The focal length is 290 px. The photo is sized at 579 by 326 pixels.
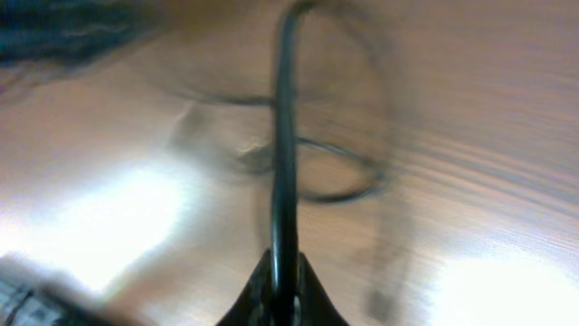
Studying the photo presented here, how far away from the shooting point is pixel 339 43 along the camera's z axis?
0.260 m

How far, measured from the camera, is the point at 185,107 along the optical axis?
12.48 inches

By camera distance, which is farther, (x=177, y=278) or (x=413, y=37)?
(x=177, y=278)

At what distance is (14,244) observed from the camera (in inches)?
17.30

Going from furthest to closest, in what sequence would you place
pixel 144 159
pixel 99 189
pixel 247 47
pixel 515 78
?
pixel 99 189, pixel 144 159, pixel 247 47, pixel 515 78

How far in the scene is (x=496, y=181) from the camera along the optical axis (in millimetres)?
238

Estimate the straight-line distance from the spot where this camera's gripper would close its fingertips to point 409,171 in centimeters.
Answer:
19.7

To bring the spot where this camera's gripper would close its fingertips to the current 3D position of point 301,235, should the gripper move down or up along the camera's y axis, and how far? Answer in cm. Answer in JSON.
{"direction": "down", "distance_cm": 4.0}

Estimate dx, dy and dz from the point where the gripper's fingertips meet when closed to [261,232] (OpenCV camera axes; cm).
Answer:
(-2.7, 4.0, 21.6)

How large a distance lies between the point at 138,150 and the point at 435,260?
1.096 feet

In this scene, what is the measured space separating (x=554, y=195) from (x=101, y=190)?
46.7 centimetres

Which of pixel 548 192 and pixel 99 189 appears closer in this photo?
pixel 548 192

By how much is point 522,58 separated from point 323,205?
0.199 m

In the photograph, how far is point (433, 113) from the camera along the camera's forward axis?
245 millimetres

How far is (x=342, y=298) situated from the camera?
0.293 meters

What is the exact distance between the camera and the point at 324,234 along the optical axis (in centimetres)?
28.9

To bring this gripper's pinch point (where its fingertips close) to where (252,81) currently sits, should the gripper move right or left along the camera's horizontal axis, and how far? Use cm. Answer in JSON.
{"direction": "left", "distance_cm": 3.3}

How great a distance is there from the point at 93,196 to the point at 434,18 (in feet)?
1.402

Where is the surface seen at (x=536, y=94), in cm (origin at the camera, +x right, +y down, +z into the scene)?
(19.1, -5.1, 22.2)

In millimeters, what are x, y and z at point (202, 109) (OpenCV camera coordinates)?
(-90, -56, 311)

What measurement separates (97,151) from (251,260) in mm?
237

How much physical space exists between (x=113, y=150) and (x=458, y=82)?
0.374 meters

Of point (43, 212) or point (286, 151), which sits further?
point (43, 212)

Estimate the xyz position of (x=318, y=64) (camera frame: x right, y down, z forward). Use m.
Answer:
(0.029, -0.089, 0.268)

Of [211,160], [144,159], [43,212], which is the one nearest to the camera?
[211,160]

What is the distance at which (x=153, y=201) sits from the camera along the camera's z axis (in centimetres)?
34.8

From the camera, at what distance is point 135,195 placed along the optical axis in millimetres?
355
